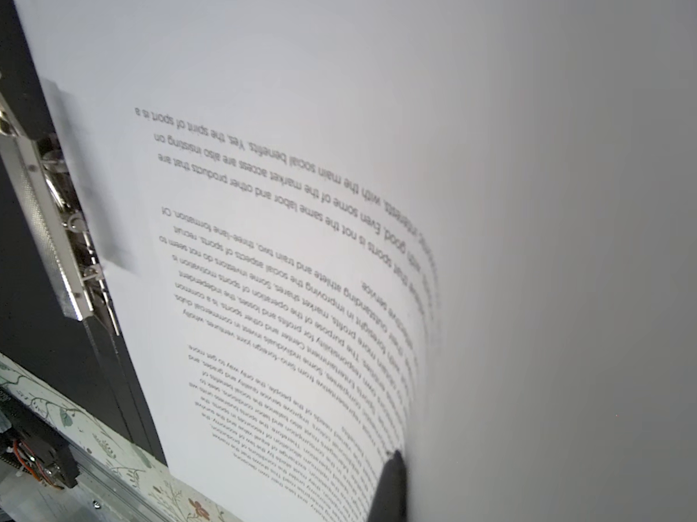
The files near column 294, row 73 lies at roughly 3.8 inches from the camera.
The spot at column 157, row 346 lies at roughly 8.1 inches from the camera.
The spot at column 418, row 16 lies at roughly 3.0 inches from the camera.
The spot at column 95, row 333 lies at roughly 9.2 inches from the camera.
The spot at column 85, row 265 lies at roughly 7.2 inches from the camera.
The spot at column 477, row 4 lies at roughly 2.8 inches from the camera.
